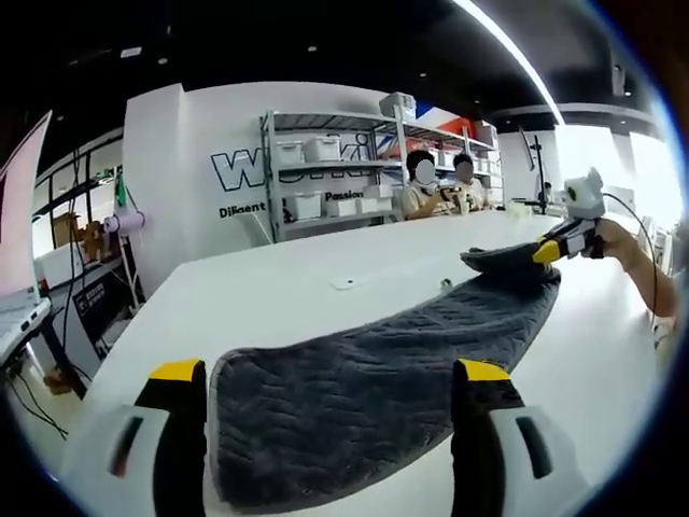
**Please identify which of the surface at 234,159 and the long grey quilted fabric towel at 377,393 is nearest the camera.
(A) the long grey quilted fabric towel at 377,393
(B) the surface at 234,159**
(A) the long grey quilted fabric towel at 377,393

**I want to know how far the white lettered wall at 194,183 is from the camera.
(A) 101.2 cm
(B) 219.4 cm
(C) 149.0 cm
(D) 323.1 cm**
(B) 219.4 cm

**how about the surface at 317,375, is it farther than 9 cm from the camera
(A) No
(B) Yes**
(B) Yes

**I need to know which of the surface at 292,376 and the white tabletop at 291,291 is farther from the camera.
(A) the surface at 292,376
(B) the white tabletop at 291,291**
(B) the white tabletop at 291,291

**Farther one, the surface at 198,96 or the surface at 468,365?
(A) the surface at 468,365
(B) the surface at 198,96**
(B) the surface at 198,96

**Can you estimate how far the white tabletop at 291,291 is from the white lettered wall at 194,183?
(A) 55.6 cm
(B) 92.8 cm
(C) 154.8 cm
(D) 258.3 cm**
(D) 258.3 cm

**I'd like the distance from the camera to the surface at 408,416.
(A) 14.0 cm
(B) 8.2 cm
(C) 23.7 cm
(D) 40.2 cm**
(A) 14.0 cm

